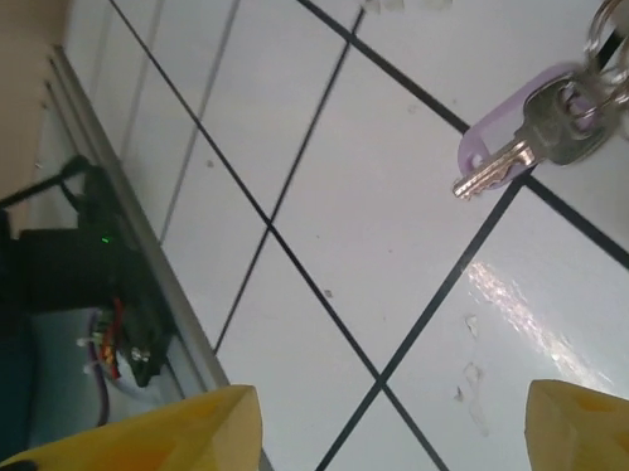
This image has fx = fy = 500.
Fingertips to the lilac plastic tag at column 489, row 139, what's the distance?
10 centimeters
Robot: what's my move to the small silver key at column 533, row 145 in my own frame, on all axes?
4 centimeters right, 3 centimeters up, 8 centimeters forward
